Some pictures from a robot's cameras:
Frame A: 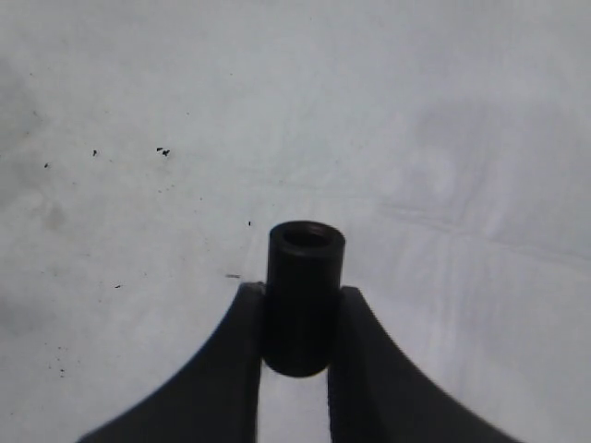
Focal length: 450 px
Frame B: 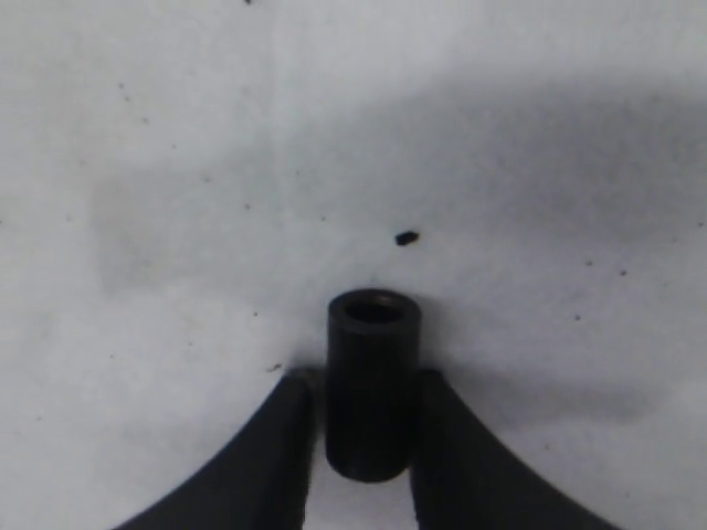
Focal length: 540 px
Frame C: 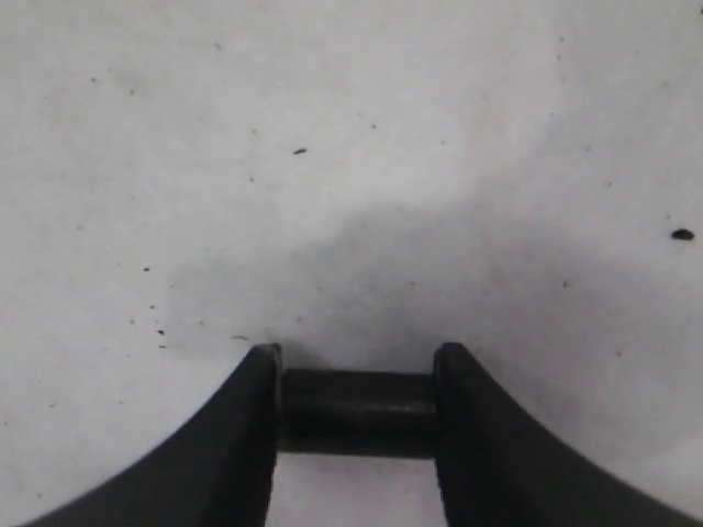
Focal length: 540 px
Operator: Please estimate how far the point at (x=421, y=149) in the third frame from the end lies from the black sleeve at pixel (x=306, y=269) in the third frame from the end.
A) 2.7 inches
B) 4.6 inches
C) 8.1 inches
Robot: C
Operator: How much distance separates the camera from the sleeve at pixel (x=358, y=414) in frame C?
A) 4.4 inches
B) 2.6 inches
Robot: A
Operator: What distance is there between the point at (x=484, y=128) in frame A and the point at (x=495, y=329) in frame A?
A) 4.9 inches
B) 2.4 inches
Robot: A
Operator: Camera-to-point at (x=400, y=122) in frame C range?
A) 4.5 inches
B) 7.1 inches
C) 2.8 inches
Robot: A
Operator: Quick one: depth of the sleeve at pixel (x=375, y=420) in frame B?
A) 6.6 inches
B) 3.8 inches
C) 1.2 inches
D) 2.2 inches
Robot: B
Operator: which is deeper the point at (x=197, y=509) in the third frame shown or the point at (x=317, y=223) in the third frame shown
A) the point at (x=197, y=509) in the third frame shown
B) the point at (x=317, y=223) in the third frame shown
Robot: B
